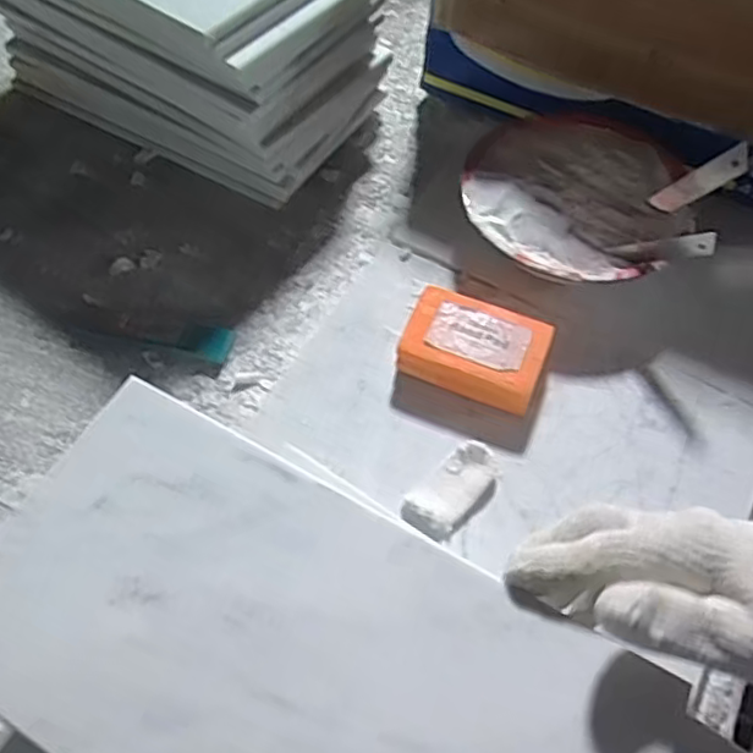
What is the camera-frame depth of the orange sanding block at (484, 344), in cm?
50.5
